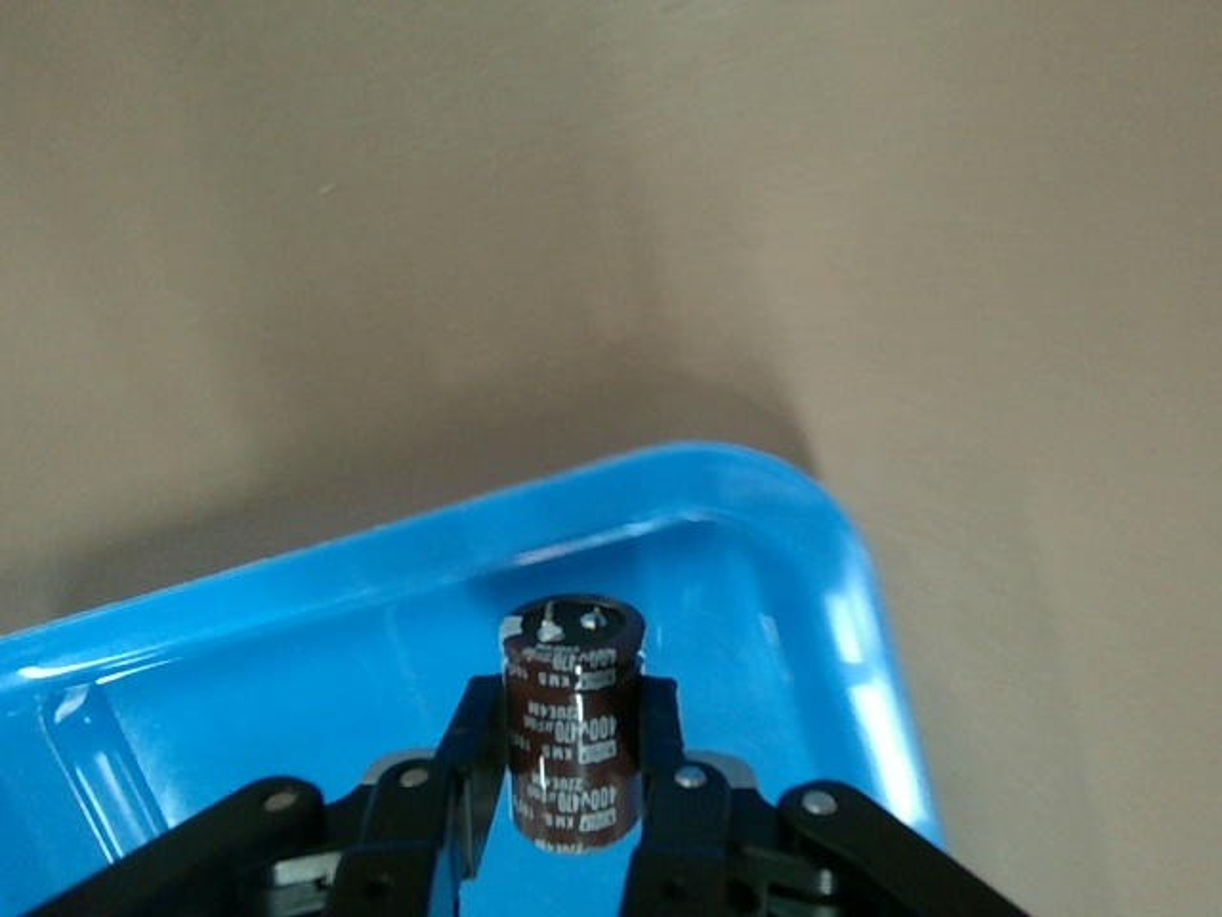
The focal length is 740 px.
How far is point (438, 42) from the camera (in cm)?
16.6
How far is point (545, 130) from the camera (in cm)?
16.8
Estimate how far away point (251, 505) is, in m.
0.198
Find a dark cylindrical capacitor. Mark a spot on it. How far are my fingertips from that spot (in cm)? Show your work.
Where the fingertips would meet: pixel (570, 746), depth ~ 16.4 cm
Dark cylindrical capacitor: pixel (568, 723), depth ~ 14.4 cm
Ahead = object depth - fingertip depth = 14.4 - 16.4 = -2.0 cm
Right of the fingertips ~ 0.1 cm
Down from the fingertips ~ -1.2 cm
Straight-line distance = sqrt(ahead**2 + right**2 + down**2) = sqrt((-2.0)**2 + 0.1**2 + (-1.2)**2) = 2.3 cm
